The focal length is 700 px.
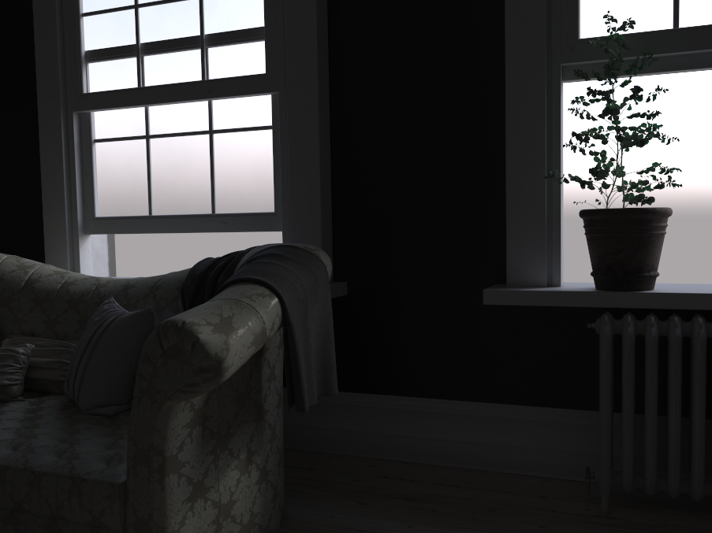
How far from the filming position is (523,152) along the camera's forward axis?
313cm

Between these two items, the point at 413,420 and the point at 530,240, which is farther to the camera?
the point at 413,420

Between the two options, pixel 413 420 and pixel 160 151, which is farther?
pixel 160 151

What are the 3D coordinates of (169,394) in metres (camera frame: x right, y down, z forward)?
(-0.55, 0.38, 2.06)

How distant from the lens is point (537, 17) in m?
3.07

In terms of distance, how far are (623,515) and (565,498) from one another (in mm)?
261

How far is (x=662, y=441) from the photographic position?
308 centimetres

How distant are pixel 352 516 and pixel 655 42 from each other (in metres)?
2.36

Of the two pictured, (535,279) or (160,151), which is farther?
(160,151)

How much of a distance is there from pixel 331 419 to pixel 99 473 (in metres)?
1.62

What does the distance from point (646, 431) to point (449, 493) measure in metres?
0.90

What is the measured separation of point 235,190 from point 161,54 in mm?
872

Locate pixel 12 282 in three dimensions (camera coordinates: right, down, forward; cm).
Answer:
(-177, 8, 365)

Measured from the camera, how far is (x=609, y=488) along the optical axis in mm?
2844

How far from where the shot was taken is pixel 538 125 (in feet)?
10.2

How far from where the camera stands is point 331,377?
2.61 meters

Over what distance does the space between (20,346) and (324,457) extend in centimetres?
156

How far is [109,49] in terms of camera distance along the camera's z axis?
13.3 feet

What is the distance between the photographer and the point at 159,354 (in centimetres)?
205

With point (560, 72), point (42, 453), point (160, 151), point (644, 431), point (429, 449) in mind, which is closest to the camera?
point (42, 453)

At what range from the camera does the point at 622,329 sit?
9.24 ft

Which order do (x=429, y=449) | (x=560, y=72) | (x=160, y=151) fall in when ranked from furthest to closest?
(x=160, y=151)
(x=429, y=449)
(x=560, y=72)

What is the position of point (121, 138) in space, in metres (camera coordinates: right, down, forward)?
(-1.37, -0.74, 4.11)
